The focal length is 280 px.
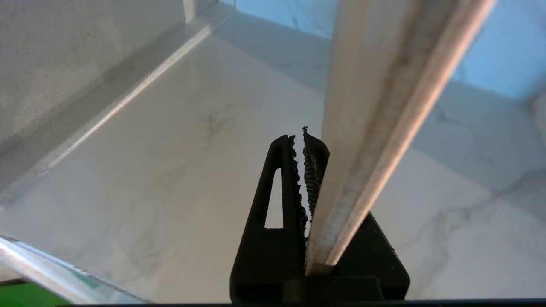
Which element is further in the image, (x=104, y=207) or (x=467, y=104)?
(x=467, y=104)

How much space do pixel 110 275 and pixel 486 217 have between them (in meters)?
0.492

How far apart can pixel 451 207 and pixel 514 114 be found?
0.331 m

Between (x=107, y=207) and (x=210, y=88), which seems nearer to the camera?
(x=107, y=207)

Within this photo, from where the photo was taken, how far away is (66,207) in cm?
32.9

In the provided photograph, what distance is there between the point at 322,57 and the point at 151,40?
34.6 cm

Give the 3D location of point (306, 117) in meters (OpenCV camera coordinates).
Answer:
(0.055, -0.064, 0.476)

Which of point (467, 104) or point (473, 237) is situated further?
point (467, 104)

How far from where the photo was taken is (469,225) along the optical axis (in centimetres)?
38.2

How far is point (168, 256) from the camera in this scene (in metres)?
0.310

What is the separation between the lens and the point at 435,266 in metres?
0.339

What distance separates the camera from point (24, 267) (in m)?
0.285

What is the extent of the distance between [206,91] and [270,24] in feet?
0.959

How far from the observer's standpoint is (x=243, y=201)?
0.361m

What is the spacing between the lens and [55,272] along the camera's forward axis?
28.5cm

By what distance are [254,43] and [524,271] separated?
594 mm

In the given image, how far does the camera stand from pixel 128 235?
1.045ft

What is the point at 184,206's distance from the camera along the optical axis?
1.144ft

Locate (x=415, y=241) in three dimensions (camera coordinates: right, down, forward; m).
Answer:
(0.183, 0.112, 0.357)

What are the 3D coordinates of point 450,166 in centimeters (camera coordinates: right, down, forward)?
(28.9, 1.9, 44.9)

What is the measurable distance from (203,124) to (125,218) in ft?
0.581
